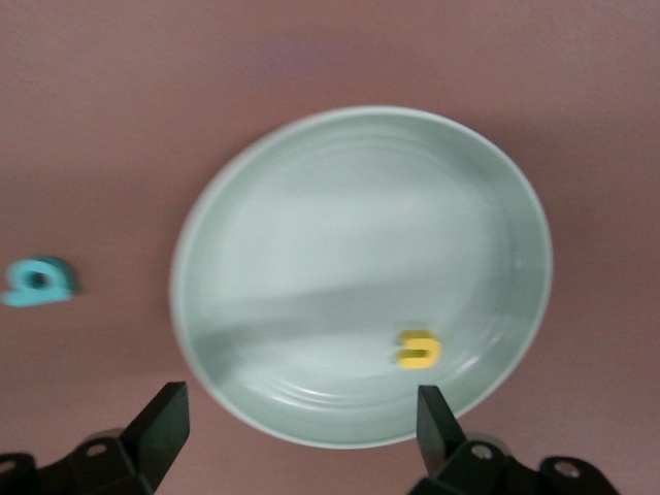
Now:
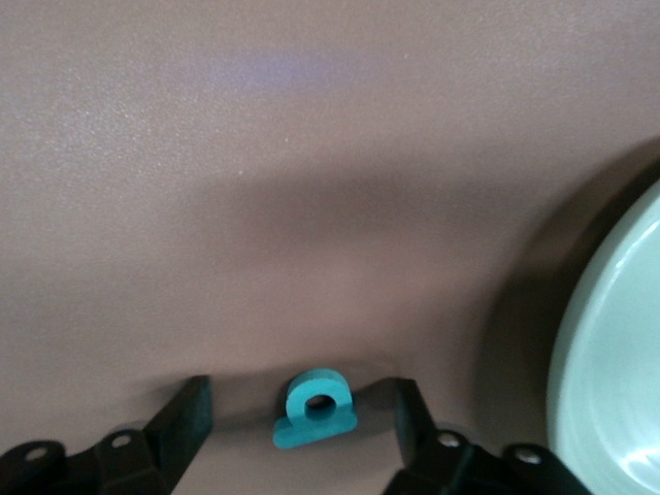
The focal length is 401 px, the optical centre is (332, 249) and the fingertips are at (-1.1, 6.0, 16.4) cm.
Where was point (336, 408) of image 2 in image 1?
[53, 284]
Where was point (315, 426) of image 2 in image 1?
[35, 293]
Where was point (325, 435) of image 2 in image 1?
[45, 301]
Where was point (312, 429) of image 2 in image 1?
[35, 295]
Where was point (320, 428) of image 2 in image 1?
[41, 296]
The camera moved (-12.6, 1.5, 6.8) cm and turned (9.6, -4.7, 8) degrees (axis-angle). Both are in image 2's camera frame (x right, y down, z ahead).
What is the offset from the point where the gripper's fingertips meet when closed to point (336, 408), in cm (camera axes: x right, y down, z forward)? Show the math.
Match in image 1: (53, 284)
Lens distortion: small
With the camera's turn undone = (53, 284) rotated by (-9.6, 4.7, -8) degrees = (102, 386)
Disparity in x = 102 - 336 = -234 px
Pixels from centre = 102 - 332 = -230 px
Depth = (focal length · move right - pixels from centre · move ahead) / disparity = (401 · (-12.6) - (-230) · 6.8) / (-234) = (-5052.6 - (-1564)) / (-234) = -3488.6 / (-234) = 14.9 cm
Right of the camera = (x - centre x) · depth / focal length = (336 - 332) · 14.9 / 401 = 0.1 cm
Down from the camera = (y - centre y) · depth / focal length = (408 - 249) · 14.9 / 401 = 5.9 cm
Offset = (right, down, depth) - fingertips = (0.1, 5.9, 14.9) - (-1.1, 6.0, 16.4) = (1.2, -0.1, -1.5) cm
If I closed now, would that point be between the fingertips? yes
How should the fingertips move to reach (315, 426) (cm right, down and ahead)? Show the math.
Match in image 1: (35, 293)
Lens distortion: small
With the camera's turn undone = (35, 293) rotated by (-9.6, 4.7, -8) degrees = (86, 397)
Disparity in x = 86 - 315 = -229 px
Pixels from centre = 86 - 332 = -246 px
Depth = (focal length · move right - pixels from centre · move ahead) / disparity = (401 · (-12.6) - (-246) · 6.8) / (-229) = (-5052.6 - (-1672.8)) / (-229) = -3379.8 / (-229) = 14.8 cm
Right of the camera = (x - centre x) · depth / focal length = (315 - 332) · 14.8 / 401 = -0.6 cm
Down from the camera = (y - centre y) · depth / focal length = (426 - 249) · 14.8 / 401 = 6.5 cm
Offset = (right, down, depth) - fingertips = (-0.6, 6.5, 14.8) - (-1.1, 6.0, 16.4) = (0.5, 0.5, -1.6) cm
If I closed now, would that point be between the fingertips? yes
